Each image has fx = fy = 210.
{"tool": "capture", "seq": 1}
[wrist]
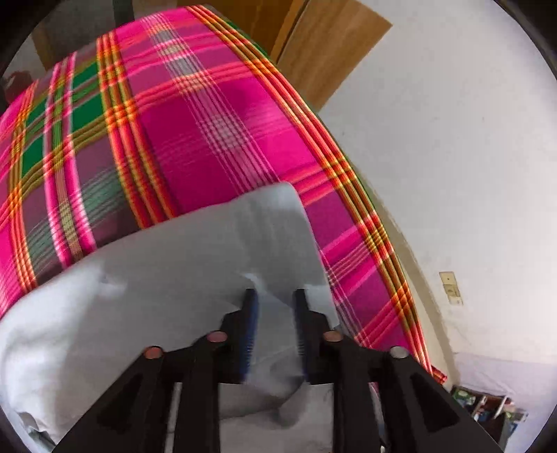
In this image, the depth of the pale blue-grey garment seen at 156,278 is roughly 11.3 centimetres.
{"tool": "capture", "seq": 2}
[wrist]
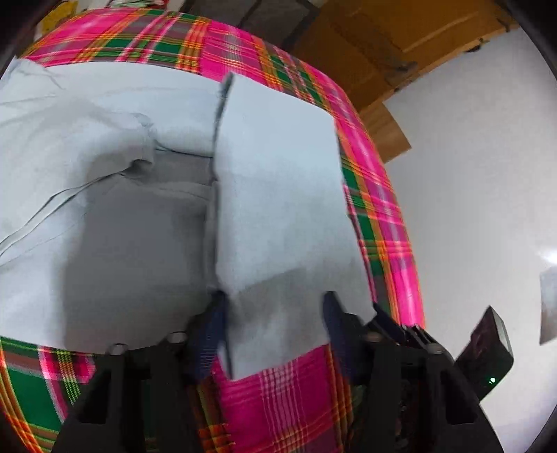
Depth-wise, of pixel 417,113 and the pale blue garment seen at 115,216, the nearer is the pale blue garment seen at 115,216.
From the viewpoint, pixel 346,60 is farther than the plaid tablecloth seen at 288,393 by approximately 65.1 centimetres.
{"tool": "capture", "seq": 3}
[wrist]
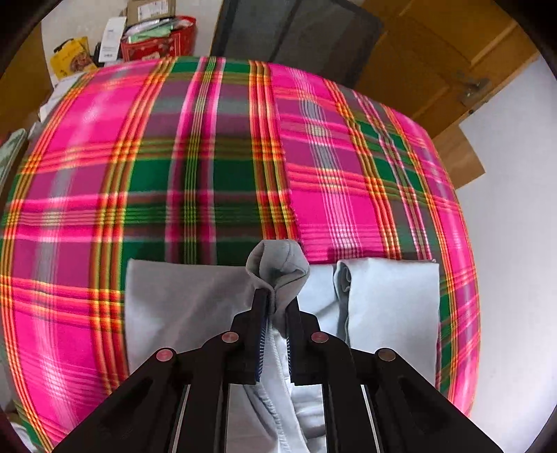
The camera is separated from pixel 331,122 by 24.8 centimetres.
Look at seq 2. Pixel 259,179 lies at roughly 15.9 centimetres from the camera.
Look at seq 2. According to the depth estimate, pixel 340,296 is 17.5 centimetres from the camera.
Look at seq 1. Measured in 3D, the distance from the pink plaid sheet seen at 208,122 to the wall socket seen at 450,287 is 124.6 centimetres.
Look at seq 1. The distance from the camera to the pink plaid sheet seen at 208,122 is 13.8 centimetres.
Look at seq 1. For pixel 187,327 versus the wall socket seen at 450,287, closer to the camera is pixel 187,327.
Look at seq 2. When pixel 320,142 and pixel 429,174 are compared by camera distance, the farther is pixel 429,174.
